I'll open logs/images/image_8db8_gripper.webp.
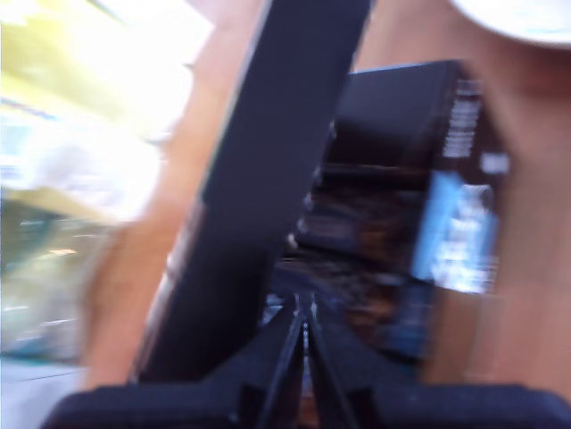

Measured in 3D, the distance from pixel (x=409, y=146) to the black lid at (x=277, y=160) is 0.076 m.
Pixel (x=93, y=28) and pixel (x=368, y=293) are 0.361 m apart.
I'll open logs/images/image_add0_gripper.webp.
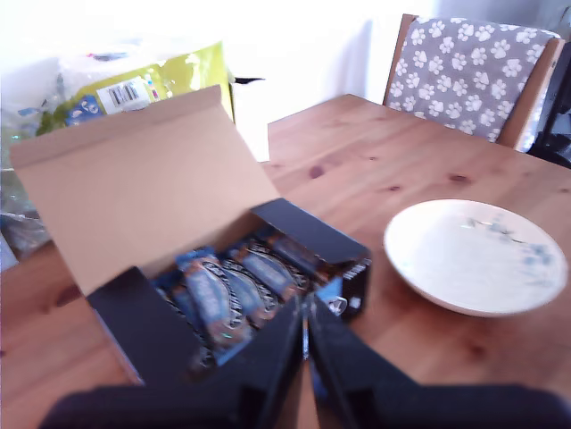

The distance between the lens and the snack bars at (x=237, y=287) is 0.341 m.
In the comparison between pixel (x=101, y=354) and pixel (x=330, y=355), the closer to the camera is pixel (x=330, y=355).
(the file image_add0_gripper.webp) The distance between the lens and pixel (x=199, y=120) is 0.467 m.
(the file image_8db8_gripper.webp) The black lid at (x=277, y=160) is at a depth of 0.113 m.
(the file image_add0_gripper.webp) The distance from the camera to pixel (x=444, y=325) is 0.418 m.
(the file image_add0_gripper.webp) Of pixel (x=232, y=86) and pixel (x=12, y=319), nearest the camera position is pixel (x=12, y=319).
